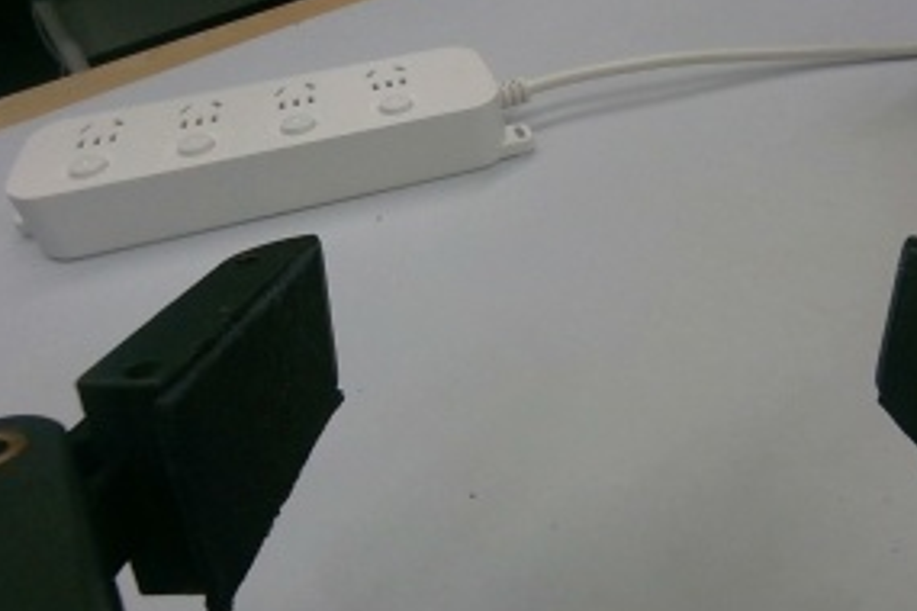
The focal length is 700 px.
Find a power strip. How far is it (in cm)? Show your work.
Position in the image: (255, 146)
Edge pixels: (12, 202), (496, 96)
Span in the image = sqrt((496 - 12)^2 + (202 - 96)^2) = 495 px
True span: about 19.5 cm
Distance from the camera = focal length * true span / span in the image = 700 * 19.5 / 495 = 27.6 cm
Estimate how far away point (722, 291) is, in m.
0.255
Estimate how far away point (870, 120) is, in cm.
33.5
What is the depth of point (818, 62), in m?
0.380
